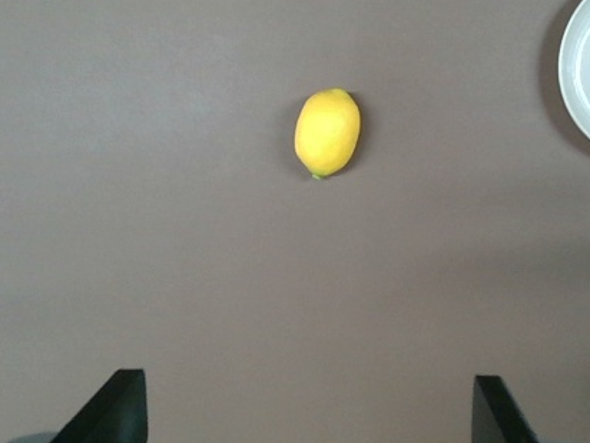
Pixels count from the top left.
**how far forward along the approach axis is the lemon at (330, 115) relative to the finger tips
(in millimetres)**
Close to 376 millimeters.

